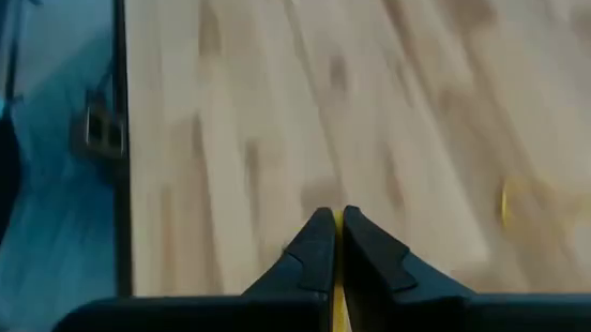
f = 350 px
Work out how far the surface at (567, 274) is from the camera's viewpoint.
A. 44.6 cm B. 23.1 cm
B

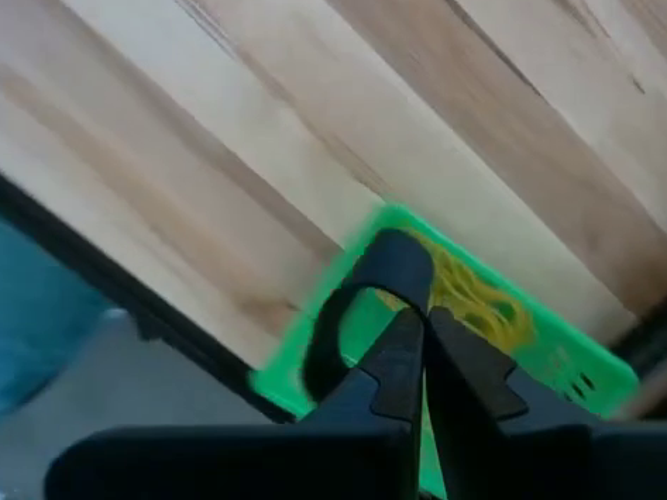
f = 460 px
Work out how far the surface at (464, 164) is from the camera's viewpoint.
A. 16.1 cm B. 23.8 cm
B

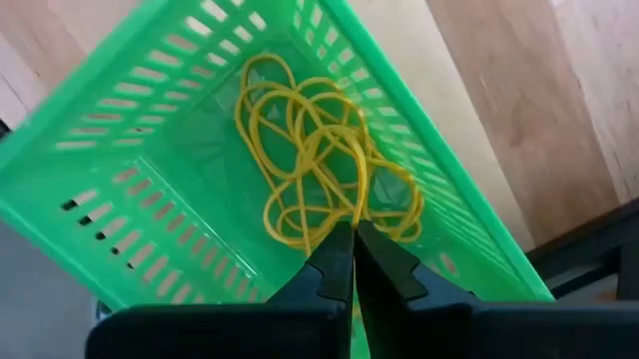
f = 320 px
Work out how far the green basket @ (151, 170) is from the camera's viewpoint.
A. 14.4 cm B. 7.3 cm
A

